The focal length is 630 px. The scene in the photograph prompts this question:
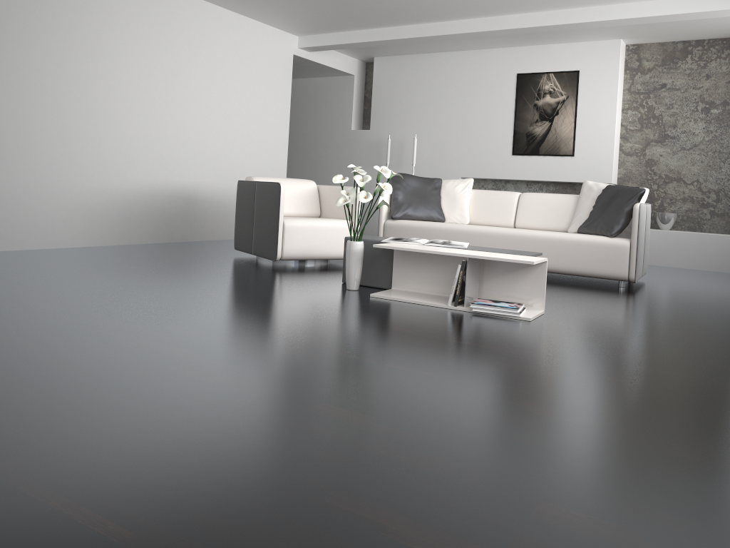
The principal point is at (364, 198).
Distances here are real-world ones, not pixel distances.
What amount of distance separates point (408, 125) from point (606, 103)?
100 inches

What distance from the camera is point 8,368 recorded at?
79.6 inches

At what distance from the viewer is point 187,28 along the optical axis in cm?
634

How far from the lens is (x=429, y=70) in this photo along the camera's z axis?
8.34 m

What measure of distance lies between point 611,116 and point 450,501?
6.55 meters

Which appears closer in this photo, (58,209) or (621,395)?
(621,395)

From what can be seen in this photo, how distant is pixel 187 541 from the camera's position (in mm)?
1111

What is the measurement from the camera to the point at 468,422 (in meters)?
1.78

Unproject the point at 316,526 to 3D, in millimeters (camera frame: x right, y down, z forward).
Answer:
(-92, 619, 1187)

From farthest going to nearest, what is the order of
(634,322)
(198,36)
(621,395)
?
1. (198,36)
2. (634,322)
3. (621,395)

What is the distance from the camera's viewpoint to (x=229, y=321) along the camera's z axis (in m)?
2.89

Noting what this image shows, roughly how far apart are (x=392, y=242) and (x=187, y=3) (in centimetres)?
378

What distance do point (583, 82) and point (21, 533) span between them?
7.19 meters

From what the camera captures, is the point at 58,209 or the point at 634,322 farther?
the point at 58,209

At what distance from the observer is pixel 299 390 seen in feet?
6.46

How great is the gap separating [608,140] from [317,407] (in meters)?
6.17

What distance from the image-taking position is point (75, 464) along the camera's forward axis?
1.38 metres

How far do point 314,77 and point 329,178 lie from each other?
5.01 ft

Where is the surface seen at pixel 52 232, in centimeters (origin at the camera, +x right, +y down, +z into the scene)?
(-261, 29, 524)

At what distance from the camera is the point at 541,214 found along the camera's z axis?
18.6 ft

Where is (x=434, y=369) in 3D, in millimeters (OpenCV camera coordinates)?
(253, 624, 2288)

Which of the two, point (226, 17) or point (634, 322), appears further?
point (226, 17)

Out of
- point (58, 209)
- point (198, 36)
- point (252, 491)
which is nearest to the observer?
point (252, 491)
